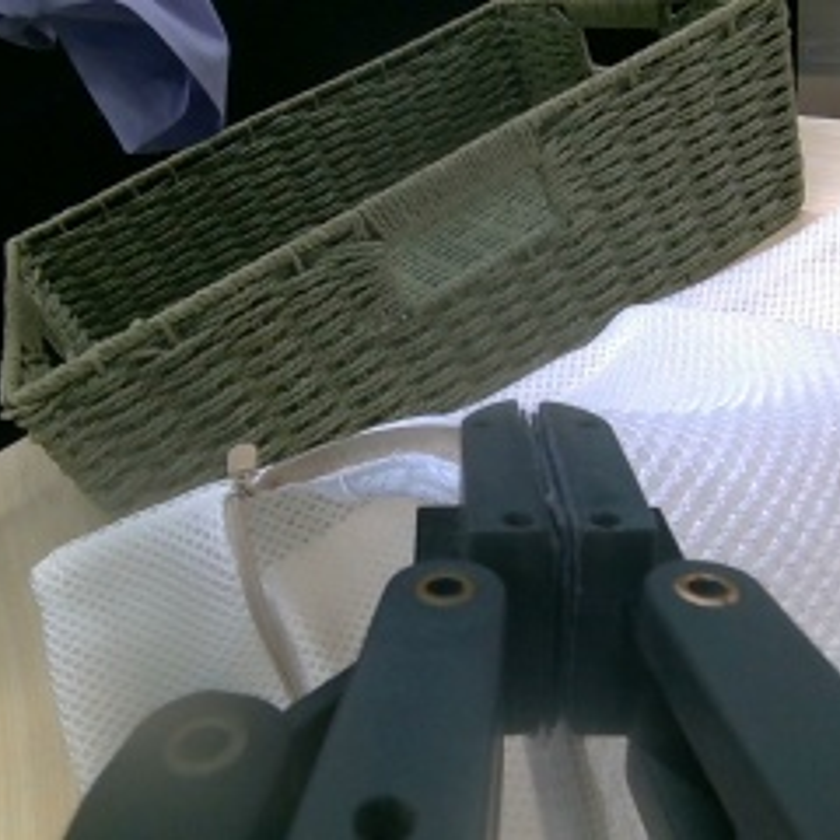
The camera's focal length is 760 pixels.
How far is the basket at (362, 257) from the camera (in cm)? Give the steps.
Real size ≈ 37.4 cm
Edges: (17, 424), (788, 56)
Apparent size = √((788 − 17)² + (424 − 56)²) = 854 px
Distance from the camera = focal length × real size ÷ apparent size = 760 × 37.4 ÷ 854 = 33.3 cm
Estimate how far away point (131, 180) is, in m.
0.477
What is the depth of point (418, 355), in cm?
33.6
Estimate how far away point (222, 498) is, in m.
0.165
